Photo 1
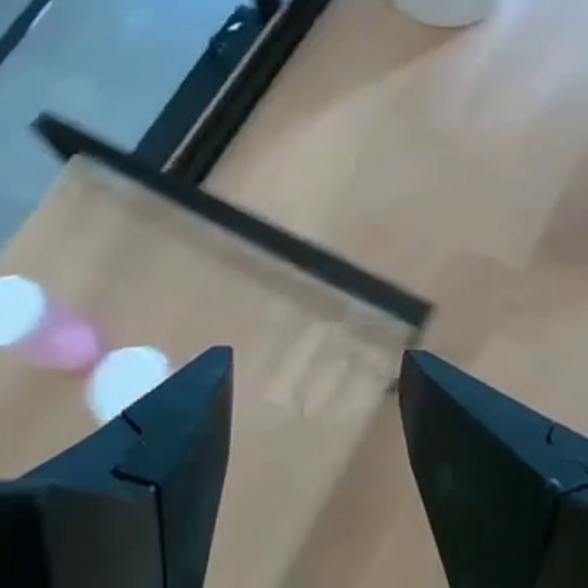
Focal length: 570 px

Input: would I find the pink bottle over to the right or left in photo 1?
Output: left
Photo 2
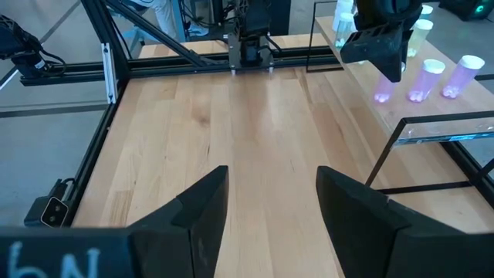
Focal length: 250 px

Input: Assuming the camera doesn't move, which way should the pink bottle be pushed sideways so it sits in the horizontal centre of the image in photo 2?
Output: left
